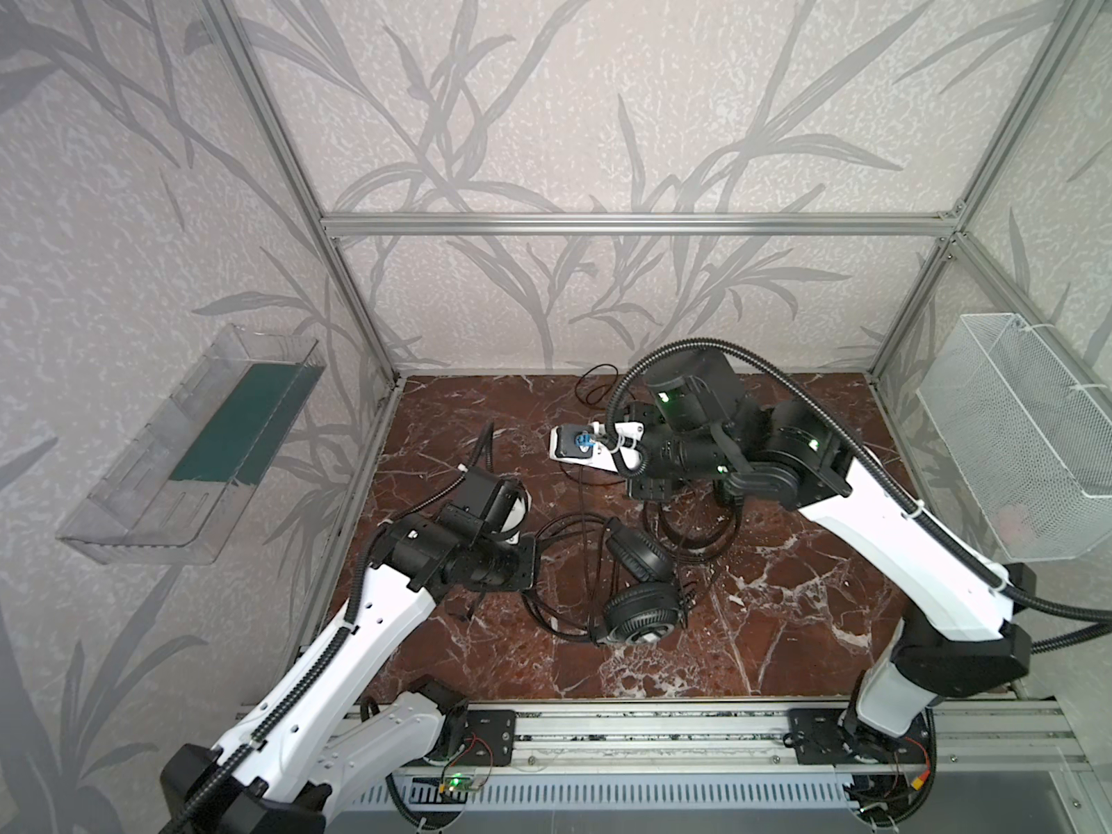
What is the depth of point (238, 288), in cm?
78.7
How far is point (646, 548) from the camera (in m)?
0.653
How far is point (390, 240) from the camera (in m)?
1.005
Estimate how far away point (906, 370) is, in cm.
117.9
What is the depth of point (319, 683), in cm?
41.9
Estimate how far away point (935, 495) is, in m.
1.073
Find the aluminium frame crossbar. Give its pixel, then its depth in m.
(331, 222), 0.955 m
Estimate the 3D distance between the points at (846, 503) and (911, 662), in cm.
19.9
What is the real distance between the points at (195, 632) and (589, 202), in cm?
91.4
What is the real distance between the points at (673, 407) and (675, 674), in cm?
56.7
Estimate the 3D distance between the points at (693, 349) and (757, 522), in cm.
64.3
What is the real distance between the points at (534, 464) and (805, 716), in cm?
65.0
